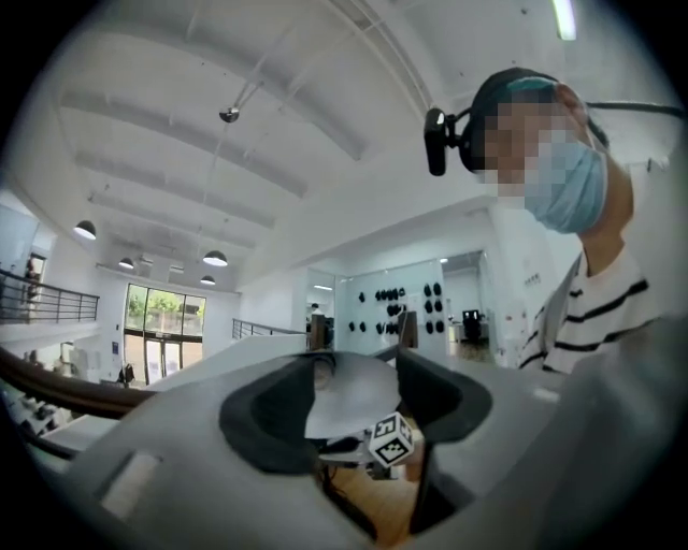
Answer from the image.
Compute the norm of the vector from the surface at x=335, y=342 to the surface at x=288, y=163.
a: 4.3 meters
b: 0.8 meters
c: 1.4 meters
d: 2.5 meters
Answer: a
Distance of the surface at x=231, y=246 from the lens?
a: 36.4 meters
b: 18.4 meters
c: 4.7 meters
d: 9.3 meters
Answer: c
Give the 3D distance separating the surface at x=397, y=189 and the surface at x=318, y=345.
a: 0.8 meters
b: 2.4 meters
c: 4.1 meters
d: 1.4 meters
Answer: b
Depth-wise, which is further back, the surface at x=430, y=186 or the surface at x=409, y=280?
a: the surface at x=430, y=186
b: the surface at x=409, y=280
Answer: b
